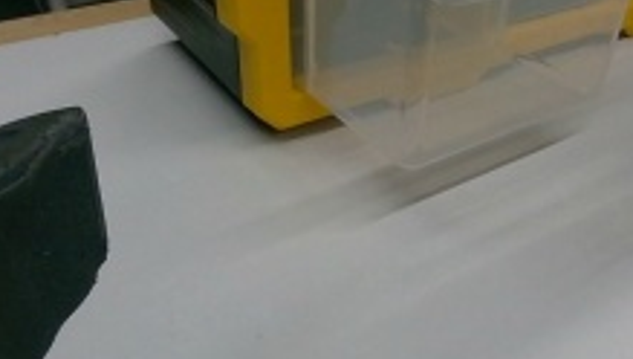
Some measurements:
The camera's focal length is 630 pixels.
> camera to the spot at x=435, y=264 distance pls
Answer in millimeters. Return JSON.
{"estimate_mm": 229}
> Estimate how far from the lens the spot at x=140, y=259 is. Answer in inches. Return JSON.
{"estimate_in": 9.3}
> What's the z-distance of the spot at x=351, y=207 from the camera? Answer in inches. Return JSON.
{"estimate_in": 10.2}
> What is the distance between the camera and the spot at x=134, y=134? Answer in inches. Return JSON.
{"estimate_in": 12.1}
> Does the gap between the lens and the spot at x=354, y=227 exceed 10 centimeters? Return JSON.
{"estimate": true}
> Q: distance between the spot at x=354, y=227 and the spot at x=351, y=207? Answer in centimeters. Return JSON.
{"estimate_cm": 1.3}
